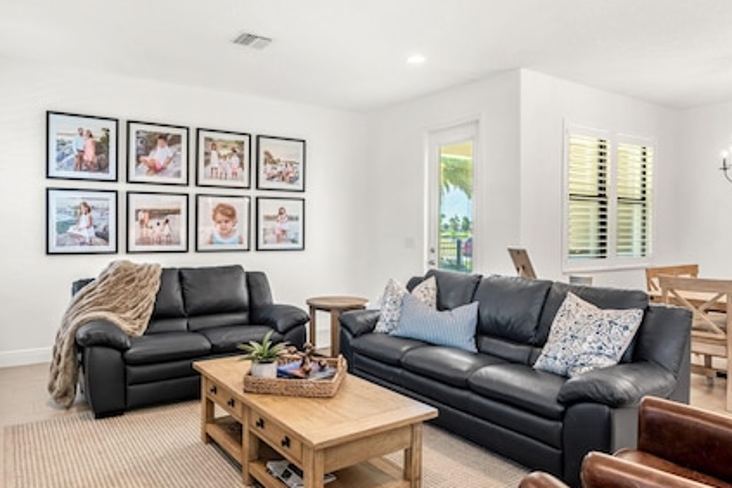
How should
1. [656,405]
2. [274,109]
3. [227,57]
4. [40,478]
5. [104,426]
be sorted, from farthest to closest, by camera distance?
1. [274,109]
2. [227,57]
3. [104,426]
4. [40,478]
5. [656,405]

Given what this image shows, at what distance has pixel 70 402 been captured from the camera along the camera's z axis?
3.61 metres

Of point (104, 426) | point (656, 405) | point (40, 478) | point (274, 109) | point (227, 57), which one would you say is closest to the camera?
point (656, 405)

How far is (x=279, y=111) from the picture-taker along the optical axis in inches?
232

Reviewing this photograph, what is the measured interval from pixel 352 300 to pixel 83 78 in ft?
10.2

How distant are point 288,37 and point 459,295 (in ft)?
7.41

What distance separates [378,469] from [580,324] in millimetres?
1382

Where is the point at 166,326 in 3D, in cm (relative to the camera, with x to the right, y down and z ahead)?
(-157, 64, 421)

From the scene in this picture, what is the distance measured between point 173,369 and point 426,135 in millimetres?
3519

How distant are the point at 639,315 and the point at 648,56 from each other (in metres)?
2.54

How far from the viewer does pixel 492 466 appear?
2.91 metres

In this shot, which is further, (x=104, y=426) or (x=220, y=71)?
(x=220, y=71)

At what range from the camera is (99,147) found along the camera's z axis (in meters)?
4.81

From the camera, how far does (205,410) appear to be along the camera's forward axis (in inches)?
122

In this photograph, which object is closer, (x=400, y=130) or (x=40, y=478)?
(x=40, y=478)

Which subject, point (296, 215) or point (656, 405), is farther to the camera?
point (296, 215)

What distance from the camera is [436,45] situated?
4.16 meters

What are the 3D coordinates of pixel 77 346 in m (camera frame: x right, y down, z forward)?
(-1.95, 0.69, 3.59)

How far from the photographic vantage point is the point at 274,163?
5.86 m

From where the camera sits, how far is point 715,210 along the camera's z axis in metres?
6.18

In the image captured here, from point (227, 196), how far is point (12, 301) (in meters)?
2.13

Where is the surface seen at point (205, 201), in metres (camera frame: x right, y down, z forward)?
(-1.63, -0.43, 5.40)

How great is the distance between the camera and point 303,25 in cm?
372
